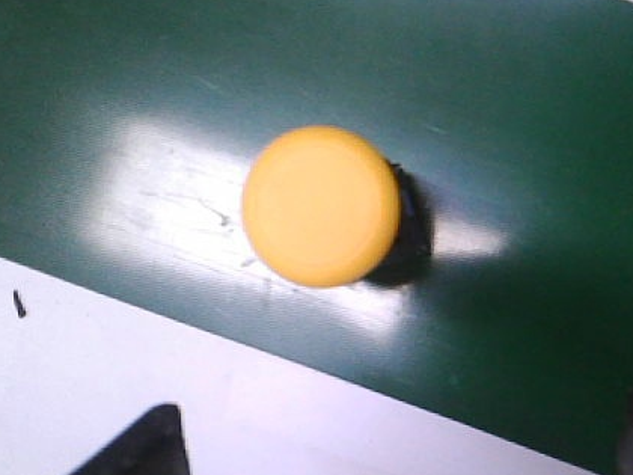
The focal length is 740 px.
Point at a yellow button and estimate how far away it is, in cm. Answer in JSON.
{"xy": [320, 199], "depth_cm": 12.8}
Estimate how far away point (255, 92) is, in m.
0.246
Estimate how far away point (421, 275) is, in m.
0.243
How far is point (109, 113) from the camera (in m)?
0.247
